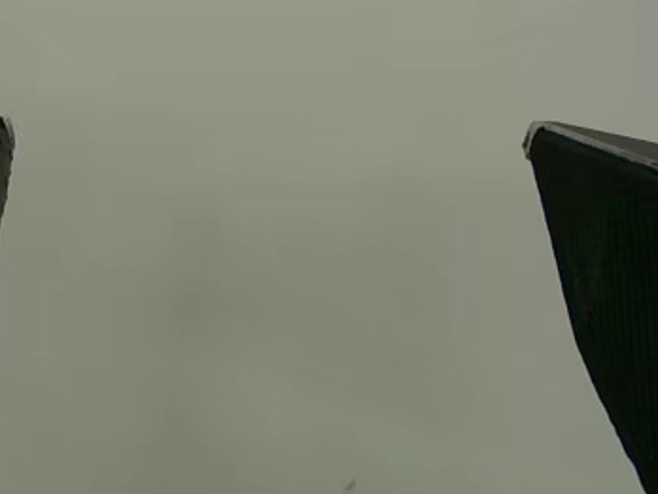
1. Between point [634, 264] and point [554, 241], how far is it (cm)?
1.9 cm
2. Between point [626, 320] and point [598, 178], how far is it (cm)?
1.5 cm
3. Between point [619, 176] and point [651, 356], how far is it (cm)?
1.8 cm
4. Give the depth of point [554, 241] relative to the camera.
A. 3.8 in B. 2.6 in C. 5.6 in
A. 3.8 in
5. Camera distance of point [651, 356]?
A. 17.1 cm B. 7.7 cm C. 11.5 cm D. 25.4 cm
B. 7.7 cm
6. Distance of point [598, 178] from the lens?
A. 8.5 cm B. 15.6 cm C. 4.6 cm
A. 8.5 cm
